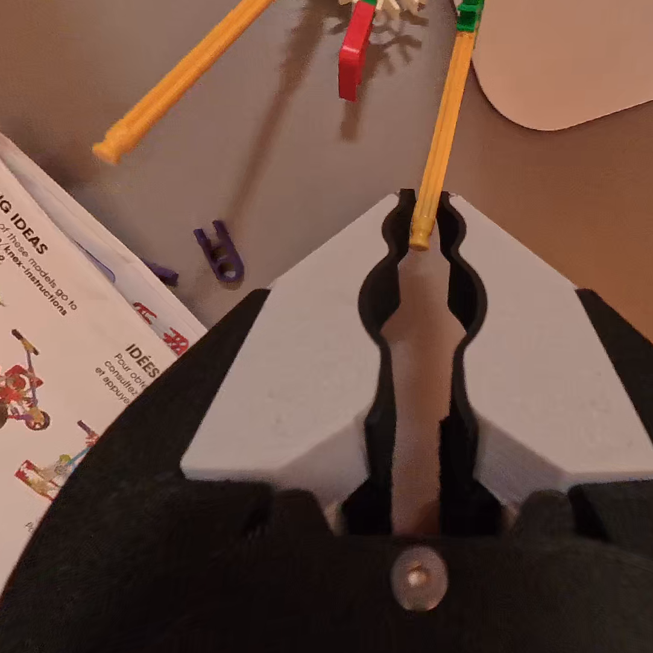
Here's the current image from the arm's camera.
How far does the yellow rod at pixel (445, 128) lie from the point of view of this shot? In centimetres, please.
12.8 cm, roughly.
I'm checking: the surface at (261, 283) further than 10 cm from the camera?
Yes.
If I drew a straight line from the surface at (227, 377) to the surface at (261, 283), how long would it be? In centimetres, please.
Around 11.9 cm, point to point.
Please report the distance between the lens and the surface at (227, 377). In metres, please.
The surface at (227, 377) sits about 0.083 m away.
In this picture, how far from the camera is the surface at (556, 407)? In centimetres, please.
The surface at (556, 407) sits about 6.9 cm away.
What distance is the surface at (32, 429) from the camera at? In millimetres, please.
193 mm from the camera.
